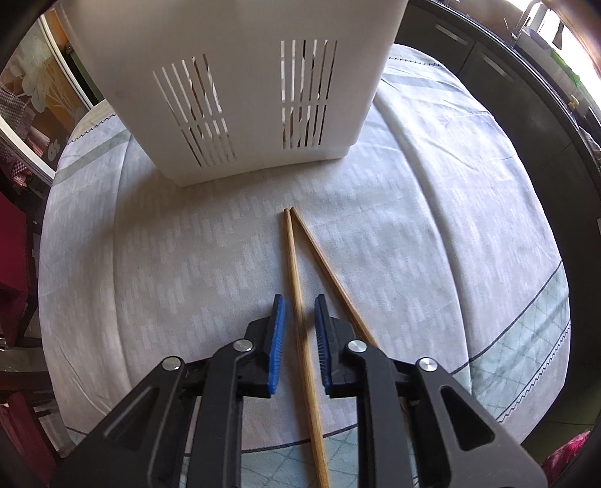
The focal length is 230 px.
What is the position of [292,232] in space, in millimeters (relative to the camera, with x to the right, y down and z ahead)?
(-4, -8, 140)

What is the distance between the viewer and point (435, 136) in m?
0.18

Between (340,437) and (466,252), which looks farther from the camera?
(466,252)

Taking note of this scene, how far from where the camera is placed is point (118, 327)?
4.70 inches

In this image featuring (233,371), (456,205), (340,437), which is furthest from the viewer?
(456,205)

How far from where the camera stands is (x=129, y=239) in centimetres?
13.9

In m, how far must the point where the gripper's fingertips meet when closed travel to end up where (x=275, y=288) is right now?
0.02

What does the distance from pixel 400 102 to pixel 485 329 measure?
225 millimetres

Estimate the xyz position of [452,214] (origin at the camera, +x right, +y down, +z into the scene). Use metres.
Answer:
(0.120, -0.025, 0.151)

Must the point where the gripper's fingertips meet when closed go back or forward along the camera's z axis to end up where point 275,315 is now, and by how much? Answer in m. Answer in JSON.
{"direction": "back", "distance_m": 0.028}

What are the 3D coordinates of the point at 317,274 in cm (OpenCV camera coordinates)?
(1.1, 1.7, 13.6)

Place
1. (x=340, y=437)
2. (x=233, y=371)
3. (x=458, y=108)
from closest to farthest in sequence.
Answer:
(x=233, y=371), (x=340, y=437), (x=458, y=108)

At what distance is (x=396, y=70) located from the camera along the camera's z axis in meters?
0.21

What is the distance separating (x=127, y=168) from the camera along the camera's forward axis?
157mm

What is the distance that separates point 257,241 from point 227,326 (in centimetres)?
5.4

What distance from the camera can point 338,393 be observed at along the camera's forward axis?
6.7 cm

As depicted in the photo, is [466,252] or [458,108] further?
[458,108]

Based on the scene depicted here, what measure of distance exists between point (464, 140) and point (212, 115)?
0.24 metres

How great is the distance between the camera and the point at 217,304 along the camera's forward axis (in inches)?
5.08

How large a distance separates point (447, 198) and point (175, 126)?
0.19 m

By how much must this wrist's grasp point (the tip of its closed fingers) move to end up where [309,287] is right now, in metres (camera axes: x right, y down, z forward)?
(0.007, -0.011, 0.003)

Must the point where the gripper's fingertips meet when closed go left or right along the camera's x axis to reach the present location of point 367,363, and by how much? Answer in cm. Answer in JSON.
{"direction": "right", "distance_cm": 2.4}

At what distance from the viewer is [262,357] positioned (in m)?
0.08

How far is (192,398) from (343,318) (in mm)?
93

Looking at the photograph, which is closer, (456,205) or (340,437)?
(340,437)

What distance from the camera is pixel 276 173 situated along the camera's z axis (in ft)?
0.51
